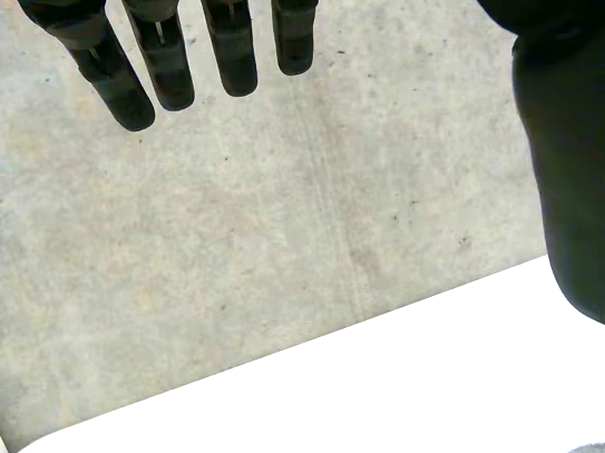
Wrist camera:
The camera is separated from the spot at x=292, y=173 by 67.5 cm.
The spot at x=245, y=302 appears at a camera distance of 68.7 cm.
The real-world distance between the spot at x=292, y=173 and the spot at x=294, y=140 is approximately 4.9 cm.
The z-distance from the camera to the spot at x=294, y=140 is 66.9 cm.
